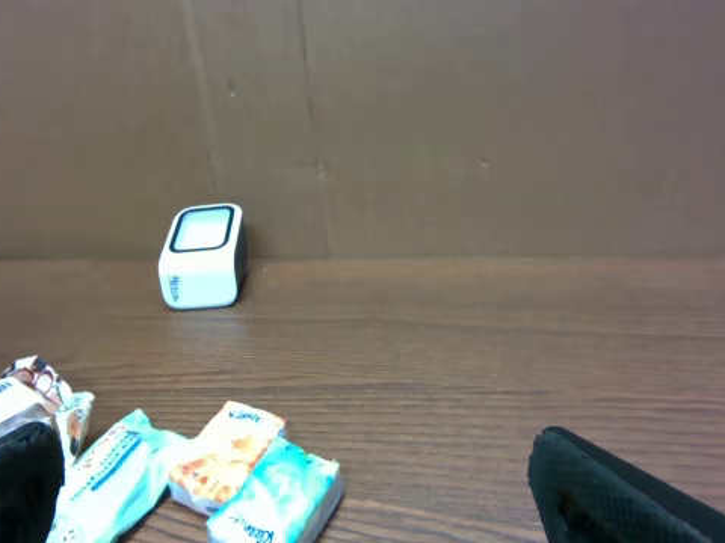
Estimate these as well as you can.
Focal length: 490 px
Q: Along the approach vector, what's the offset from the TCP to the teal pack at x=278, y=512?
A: 4.7 in
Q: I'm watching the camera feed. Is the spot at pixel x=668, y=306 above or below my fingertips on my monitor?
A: above
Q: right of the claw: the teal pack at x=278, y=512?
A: no
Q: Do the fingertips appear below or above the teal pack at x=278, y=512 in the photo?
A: above
